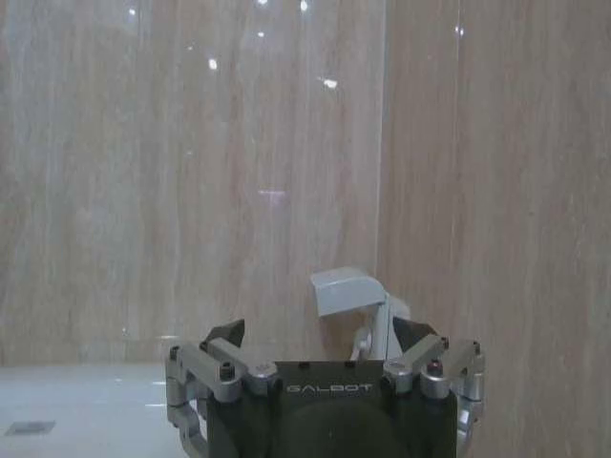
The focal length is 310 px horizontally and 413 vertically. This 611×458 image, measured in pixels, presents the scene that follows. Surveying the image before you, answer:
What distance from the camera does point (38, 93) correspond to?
21.27 inches

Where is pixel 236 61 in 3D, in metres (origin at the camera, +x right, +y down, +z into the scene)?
(-0.145, -0.253, 0.595)

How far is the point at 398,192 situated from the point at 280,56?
0.302 m

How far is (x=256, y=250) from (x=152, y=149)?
9.36 inches

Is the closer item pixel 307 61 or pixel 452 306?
pixel 452 306

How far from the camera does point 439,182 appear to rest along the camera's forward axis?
0.439 metres

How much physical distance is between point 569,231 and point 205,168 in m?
0.532

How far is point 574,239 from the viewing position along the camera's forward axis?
0.245 m

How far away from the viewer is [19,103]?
53.4cm

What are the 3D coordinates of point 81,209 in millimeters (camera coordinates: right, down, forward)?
(-412, -36, 548)

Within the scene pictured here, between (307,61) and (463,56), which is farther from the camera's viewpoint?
(307,61)

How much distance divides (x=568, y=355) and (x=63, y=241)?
71.1 centimetres

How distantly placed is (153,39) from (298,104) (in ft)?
0.934

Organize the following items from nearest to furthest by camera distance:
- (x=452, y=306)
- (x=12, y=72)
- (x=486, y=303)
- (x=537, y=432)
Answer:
(x=537, y=432) < (x=486, y=303) < (x=452, y=306) < (x=12, y=72)

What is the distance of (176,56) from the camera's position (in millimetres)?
579

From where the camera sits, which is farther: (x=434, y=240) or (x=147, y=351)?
(x=147, y=351)

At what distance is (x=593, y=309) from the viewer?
0.756ft

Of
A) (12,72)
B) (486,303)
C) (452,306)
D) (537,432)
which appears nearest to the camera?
(537,432)

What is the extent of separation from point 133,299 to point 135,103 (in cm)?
26.9

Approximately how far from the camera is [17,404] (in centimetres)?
34.7

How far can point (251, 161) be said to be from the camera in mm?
591

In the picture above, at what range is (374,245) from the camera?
609 mm

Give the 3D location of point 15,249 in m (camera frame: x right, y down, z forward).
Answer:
(-0.510, 0.016, 0.527)
